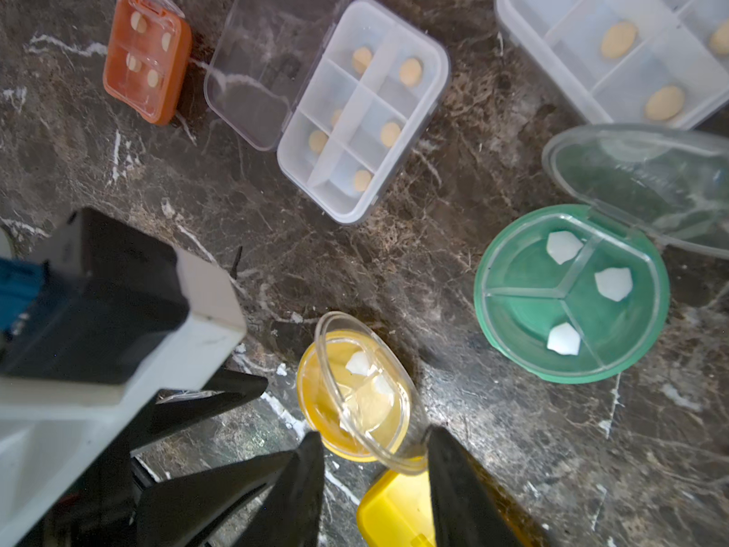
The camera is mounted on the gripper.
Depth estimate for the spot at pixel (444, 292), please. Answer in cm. 17.0 cm.
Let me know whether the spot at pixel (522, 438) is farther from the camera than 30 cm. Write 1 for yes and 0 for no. 0
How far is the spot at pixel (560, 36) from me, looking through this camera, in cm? 12.5 cm.
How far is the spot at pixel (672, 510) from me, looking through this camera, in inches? 5.5 in.
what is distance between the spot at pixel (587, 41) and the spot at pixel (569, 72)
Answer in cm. 1.8 cm.
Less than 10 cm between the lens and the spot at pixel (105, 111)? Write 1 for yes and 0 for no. 0
